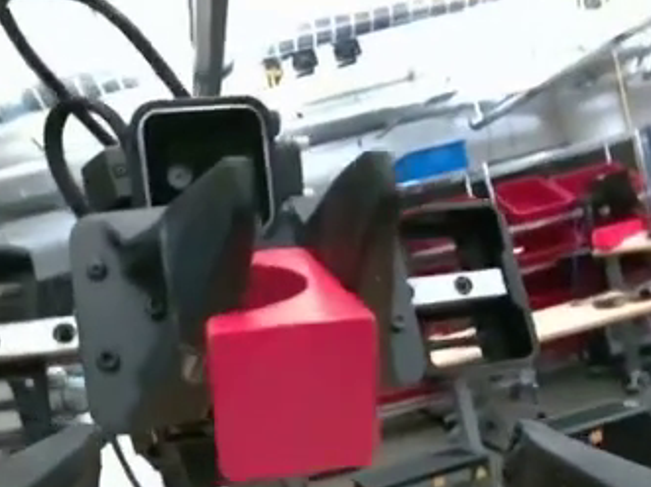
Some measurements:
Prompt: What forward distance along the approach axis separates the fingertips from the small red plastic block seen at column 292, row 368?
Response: 0.9 centimeters

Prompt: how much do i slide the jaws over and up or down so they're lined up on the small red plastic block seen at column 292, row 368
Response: 0.3 centimeters to the left; 1.0 centimeters up

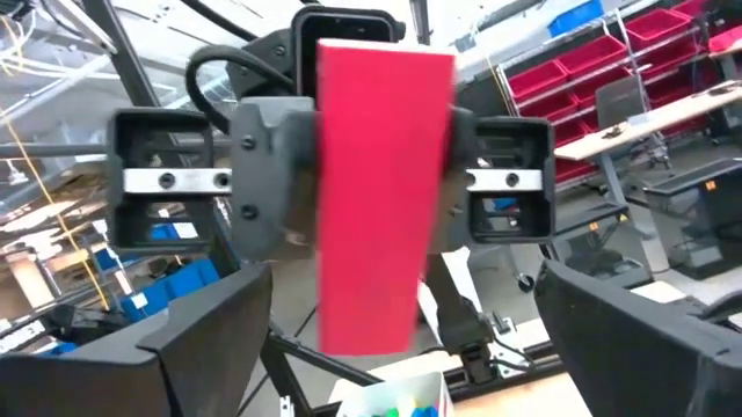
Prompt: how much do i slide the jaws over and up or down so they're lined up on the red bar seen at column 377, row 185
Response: 0.9 centimeters to the left; 3.1 centimeters up

